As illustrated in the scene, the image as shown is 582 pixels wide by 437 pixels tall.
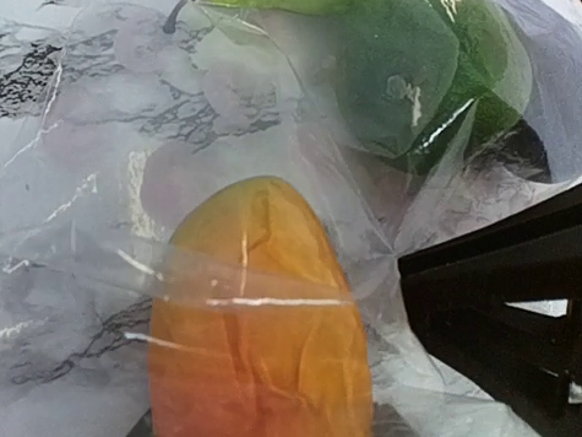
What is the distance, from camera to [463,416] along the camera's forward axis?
156 millimetres

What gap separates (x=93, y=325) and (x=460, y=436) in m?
0.152

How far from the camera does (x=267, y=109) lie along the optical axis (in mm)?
153

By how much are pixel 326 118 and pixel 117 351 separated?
0.115 m

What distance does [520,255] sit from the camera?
0.292 feet

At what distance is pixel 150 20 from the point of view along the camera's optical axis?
0.469 ft

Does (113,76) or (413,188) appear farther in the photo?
(413,188)

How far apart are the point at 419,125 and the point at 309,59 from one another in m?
0.056

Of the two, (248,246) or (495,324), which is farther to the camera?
(495,324)

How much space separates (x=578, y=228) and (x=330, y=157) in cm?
9.7

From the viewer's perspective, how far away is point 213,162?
0.458ft

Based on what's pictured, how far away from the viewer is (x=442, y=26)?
11.7 centimetres

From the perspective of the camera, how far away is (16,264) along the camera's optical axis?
0.350ft

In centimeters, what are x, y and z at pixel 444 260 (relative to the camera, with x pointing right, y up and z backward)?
(4.7, -1.3, -12.0)

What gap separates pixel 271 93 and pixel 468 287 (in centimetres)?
10.2

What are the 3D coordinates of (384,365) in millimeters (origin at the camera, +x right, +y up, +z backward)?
(36, -55, -148)

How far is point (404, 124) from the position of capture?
135 mm

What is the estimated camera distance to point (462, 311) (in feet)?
0.392

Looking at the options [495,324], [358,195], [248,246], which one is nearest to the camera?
[248,246]

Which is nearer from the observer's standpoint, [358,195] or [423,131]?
[423,131]

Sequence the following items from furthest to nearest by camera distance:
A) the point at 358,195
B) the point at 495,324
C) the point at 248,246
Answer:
the point at 358,195 → the point at 495,324 → the point at 248,246

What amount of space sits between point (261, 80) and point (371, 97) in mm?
44

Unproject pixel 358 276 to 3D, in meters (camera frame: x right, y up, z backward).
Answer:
(0.025, -0.021, -0.150)
